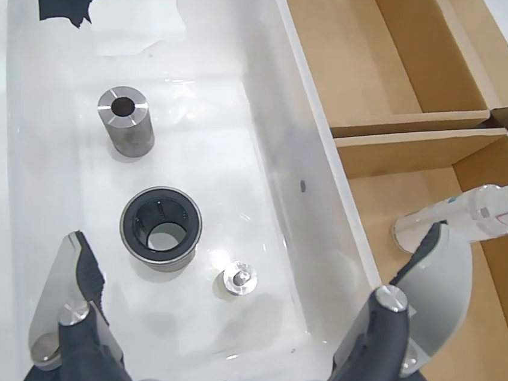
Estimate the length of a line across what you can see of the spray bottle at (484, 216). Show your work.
Real size: about 3.9 cm
Edges: (478, 187), (489, 239)
Apparent size = sqrt((489 - 478)^2 + (239 - 187)^2) = 53 px
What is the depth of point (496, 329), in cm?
27.7
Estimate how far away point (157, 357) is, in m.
0.225
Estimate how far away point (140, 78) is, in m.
0.280
